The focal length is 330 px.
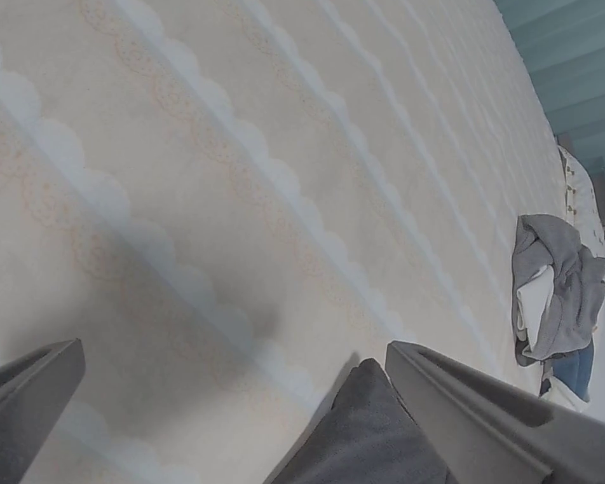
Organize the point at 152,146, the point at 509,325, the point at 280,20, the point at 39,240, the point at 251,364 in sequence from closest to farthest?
the point at 39,240 → the point at 152,146 → the point at 251,364 → the point at 280,20 → the point at 509,325

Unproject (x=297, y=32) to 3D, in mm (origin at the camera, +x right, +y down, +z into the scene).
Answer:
(2, -144, 203)

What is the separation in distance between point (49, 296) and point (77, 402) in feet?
0.15

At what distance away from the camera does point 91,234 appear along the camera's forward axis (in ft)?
0.38

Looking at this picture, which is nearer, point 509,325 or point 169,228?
point 169,228

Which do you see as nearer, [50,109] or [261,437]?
[50,109]

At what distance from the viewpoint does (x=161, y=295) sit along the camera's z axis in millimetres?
136

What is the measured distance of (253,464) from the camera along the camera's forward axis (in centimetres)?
16.6

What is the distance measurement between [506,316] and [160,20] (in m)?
0.53

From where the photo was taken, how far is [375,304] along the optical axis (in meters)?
0.24

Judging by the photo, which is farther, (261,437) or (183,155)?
(261,437)

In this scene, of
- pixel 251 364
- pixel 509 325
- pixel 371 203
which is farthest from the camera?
pixel 509 325

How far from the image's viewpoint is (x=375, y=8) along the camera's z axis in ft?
0.92

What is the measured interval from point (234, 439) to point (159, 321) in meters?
0.08

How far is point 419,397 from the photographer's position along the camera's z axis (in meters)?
0.09

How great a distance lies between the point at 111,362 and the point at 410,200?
0.806 feet

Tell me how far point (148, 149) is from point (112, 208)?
0.03m

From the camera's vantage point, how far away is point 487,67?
53.6cm

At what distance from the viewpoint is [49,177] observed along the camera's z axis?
0.342 feet

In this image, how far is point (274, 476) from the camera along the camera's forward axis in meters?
0.17

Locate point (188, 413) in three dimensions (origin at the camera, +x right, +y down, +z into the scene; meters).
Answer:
(-0.050, 0.082, 0.143)

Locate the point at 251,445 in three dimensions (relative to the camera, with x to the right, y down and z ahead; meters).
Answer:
(-0.023, 0.110, 0.165)

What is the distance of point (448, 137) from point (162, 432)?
37.0 cm
